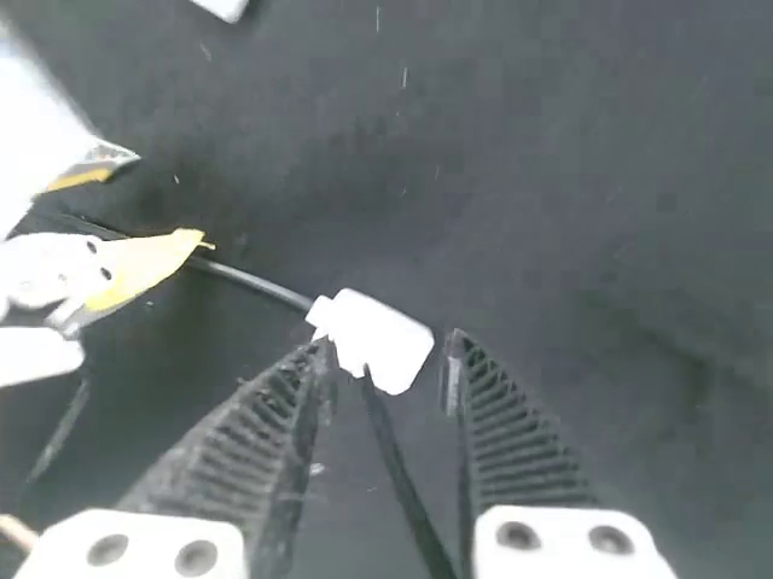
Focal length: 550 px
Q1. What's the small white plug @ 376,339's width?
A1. 3.7 centimetres

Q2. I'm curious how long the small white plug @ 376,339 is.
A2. 6.0 centimetres

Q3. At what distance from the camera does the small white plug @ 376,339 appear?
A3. 25.7 centimetres

